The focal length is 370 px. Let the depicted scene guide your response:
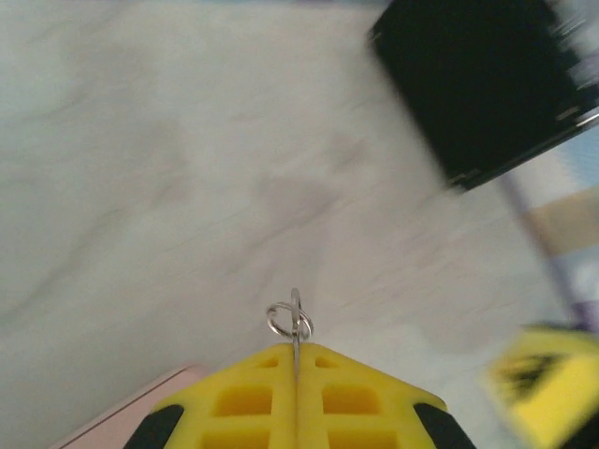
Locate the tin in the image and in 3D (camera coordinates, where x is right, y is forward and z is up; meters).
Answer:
(123, 412), at (-0.110, 0.235, -0.120)

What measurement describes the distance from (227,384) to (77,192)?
0.347 meters

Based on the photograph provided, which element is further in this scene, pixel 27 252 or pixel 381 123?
pixel 381 123

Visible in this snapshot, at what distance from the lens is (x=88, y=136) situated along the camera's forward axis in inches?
14.68

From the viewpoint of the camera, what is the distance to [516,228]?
0.596 metres

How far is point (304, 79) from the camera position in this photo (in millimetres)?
521

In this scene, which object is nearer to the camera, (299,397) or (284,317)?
(299,397)

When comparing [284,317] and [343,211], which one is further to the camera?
[343,211]

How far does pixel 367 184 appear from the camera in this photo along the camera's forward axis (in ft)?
1.639

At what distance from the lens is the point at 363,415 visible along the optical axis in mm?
60

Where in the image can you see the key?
(297,319)

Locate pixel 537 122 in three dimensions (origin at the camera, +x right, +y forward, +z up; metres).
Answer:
(0.283, 0.423, 0.121)

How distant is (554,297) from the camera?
22.65 inches

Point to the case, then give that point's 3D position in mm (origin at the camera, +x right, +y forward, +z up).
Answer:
[477,84], at (235, 466, 181)

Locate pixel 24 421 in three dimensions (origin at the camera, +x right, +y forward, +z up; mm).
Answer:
(-207, 279, -150)

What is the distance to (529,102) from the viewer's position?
1.386ft

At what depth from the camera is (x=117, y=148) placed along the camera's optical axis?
1.248ft

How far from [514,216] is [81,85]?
644 mm

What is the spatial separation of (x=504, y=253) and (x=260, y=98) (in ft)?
1.415

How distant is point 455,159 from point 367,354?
1.010 feet
